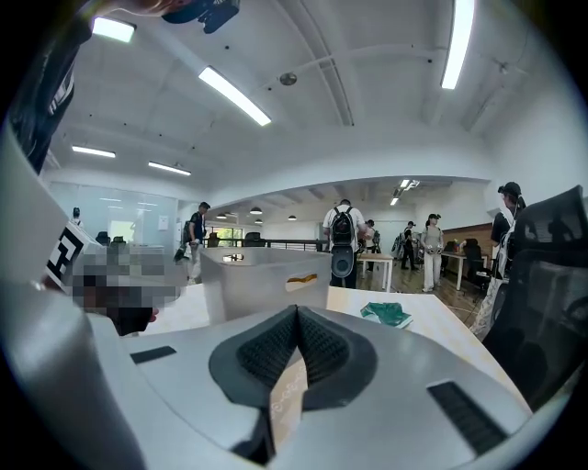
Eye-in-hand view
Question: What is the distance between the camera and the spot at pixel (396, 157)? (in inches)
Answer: 86.8 inches.

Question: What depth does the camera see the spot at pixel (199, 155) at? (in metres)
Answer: Approximately 3.854 metres.

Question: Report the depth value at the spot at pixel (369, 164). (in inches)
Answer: Close to 97.6 inches.

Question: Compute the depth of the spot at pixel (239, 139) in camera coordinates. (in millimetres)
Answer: The camera is 3395 millimetres from the spot at pixel (239, 139).

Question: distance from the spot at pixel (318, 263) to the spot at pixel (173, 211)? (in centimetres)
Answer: Approximately 637.7 centimetres.

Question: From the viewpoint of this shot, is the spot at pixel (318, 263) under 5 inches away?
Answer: no

